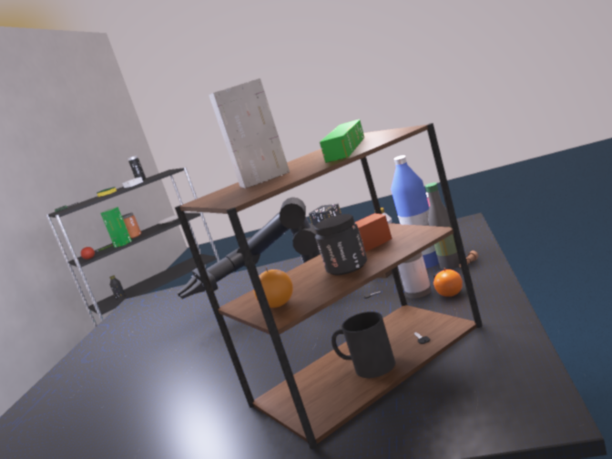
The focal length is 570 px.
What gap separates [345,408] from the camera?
1038 millimetres

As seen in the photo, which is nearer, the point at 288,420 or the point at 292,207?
the point at 288,420

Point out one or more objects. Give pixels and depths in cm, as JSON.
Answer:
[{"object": "mug", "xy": [366, 344], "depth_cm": 108.9}, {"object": "block", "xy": [374, 230], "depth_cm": 116.6}, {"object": "box", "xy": [249, 133], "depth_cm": 100.0}]

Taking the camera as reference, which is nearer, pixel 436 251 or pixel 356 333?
pixel 356 333

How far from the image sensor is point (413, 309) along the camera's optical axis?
134.1 centimetres

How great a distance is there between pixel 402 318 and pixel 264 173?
51.6 centimetres

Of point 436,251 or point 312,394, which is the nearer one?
point 312,394

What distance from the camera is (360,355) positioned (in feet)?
3.612

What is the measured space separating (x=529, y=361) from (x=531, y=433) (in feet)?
0.645

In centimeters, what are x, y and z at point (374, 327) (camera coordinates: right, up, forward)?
(13.1, -18.6, 108.6)

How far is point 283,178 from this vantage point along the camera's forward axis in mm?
996

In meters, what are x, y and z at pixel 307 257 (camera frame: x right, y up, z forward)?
(0.004, -0.074, 1.526)

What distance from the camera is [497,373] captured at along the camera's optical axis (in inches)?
39.96

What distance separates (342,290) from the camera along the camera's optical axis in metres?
1.003

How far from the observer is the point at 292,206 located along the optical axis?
4.844ft

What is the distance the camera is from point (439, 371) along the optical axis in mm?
1078

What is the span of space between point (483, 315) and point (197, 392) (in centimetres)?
65.7

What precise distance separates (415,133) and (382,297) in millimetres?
546
